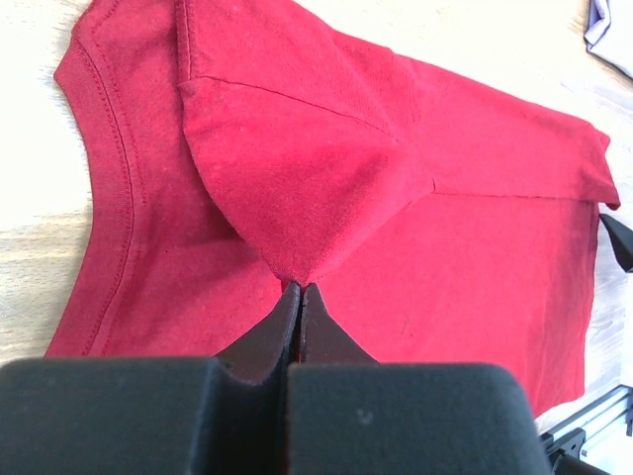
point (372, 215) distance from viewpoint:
0.241 meters
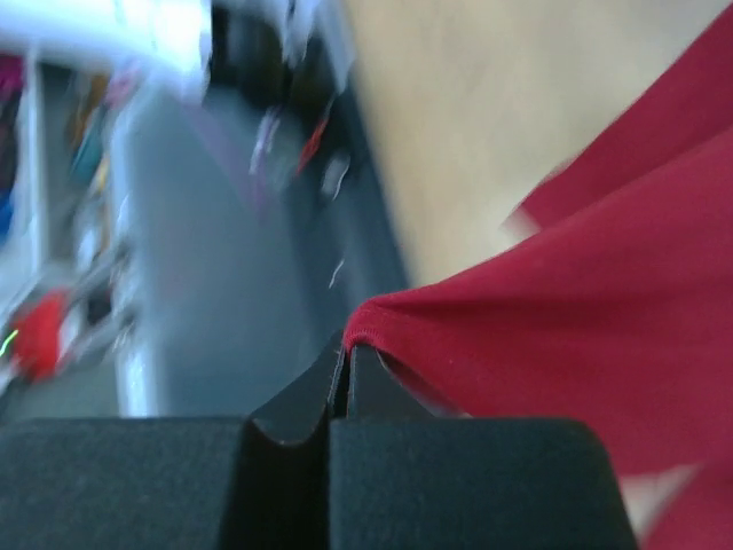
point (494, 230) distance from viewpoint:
0.351 meters
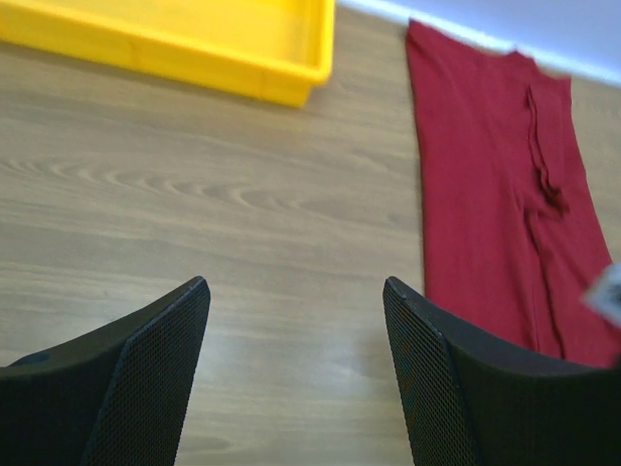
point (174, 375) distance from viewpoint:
0.113 meters
